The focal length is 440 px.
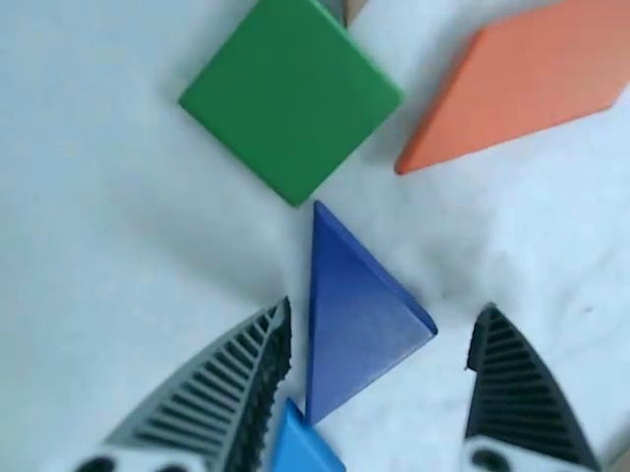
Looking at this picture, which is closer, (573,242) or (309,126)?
(309,126)

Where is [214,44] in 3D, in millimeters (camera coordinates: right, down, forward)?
(-23, -43, 101)

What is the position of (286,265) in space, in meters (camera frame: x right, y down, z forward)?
(-0.008, 0.008, 0.120)

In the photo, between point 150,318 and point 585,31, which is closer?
point 585,31

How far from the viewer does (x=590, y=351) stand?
13.1cm

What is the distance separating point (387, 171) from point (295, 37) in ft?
0.125

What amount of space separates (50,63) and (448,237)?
4.11 inches

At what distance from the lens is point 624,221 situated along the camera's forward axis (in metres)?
0.118

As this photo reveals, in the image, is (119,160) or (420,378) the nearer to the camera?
(119,160)

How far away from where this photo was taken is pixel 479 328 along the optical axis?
110mm

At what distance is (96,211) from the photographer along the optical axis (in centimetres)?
11.3

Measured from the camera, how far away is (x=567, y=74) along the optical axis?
9.6 centimetres

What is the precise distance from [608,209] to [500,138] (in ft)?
0.136

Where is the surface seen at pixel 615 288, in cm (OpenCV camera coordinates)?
(8.4, 1.4, 12.4)

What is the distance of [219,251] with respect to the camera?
0.385 ft

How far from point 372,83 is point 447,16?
24 millimetres

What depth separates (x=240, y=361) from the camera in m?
0.099

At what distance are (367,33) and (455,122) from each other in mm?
28

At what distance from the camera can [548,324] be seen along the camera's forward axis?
5.03 inches

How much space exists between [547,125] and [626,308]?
64 mm

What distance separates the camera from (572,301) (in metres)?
0.125
